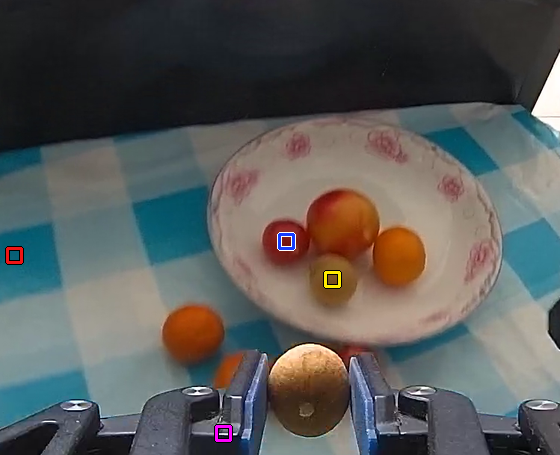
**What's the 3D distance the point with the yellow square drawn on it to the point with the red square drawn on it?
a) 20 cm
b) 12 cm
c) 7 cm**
a

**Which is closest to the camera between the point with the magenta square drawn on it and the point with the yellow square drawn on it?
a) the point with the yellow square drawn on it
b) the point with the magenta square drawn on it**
b

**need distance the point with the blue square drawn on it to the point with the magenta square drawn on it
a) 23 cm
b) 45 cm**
a

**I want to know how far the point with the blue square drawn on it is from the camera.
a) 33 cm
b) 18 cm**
a

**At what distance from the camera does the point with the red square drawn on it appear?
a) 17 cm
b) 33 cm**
b

